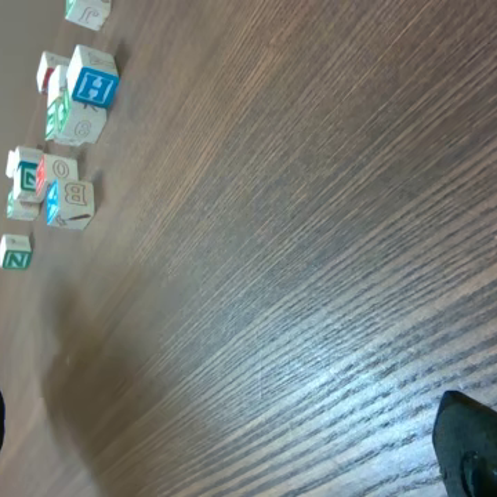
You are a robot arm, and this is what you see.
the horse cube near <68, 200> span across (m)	0.04
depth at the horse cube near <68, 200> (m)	0.35
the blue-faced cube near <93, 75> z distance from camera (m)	0.33
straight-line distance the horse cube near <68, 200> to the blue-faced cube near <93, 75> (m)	0.10
